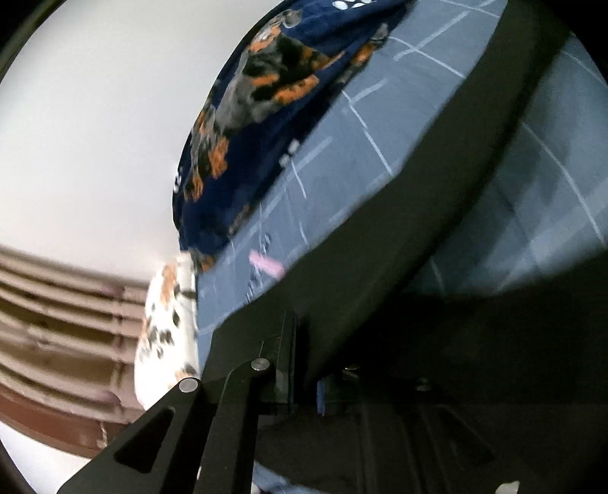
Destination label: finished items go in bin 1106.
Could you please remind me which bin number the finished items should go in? Bin 1106, please.
Distance of the dog-print blanket at (258,106) from the lens? In cm, please. Answer in JSON. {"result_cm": 27.7}
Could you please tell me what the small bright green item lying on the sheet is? I'm afraid the small item on the sheet is pink rather than green, and I can't tell exactly what it is.
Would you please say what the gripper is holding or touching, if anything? The gripper appears to be holding or touching a piece of black fabric.
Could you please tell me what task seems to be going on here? It looks like a piece of black fabric is being handled on a bed, perhaps to fold or tidy it.
